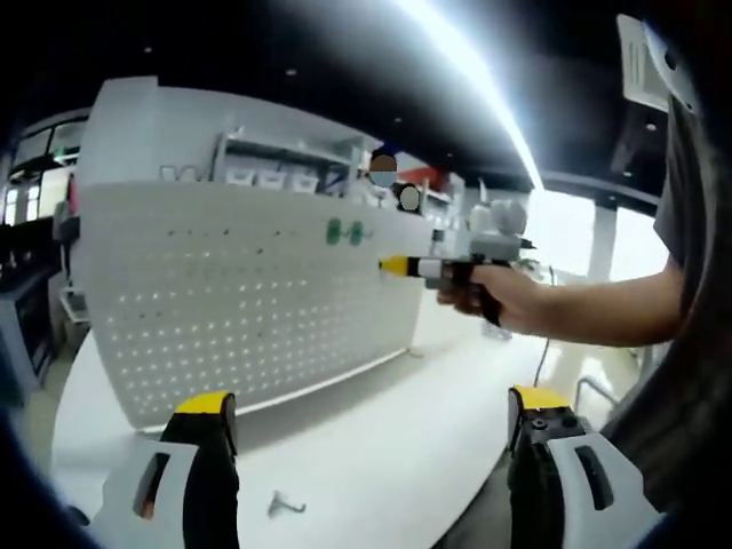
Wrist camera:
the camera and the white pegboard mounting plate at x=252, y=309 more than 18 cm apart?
Yes

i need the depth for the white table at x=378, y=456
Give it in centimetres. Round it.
31 cm

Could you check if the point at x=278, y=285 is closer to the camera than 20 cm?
No

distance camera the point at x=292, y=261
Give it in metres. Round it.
0.36 m

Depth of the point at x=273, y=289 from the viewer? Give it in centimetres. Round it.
35 cm

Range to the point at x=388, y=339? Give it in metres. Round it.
0.60 m

